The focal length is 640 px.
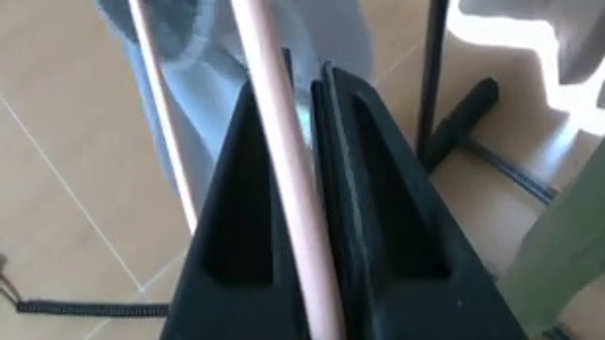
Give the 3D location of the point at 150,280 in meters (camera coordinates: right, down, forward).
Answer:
(-0.262, 0.187, 1.101)

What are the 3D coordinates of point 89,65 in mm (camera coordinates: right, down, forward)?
(-441, -215, 1282)

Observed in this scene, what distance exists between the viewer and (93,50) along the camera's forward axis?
4.247 ft

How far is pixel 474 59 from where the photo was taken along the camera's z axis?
1146mm

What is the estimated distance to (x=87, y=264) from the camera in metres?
1.131

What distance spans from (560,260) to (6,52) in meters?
1.238

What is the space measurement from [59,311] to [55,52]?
1.798 feet

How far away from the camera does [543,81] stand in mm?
1111

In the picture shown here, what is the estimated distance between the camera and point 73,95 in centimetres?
126.4

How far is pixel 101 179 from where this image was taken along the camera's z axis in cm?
118.7

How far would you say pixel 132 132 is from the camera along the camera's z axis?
3.971ft

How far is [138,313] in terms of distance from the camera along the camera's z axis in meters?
1.075

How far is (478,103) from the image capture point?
1089 millimetres

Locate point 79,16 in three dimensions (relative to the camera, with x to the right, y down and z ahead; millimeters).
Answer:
(-485, -332, 1335)

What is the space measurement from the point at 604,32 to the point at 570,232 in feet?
1.948
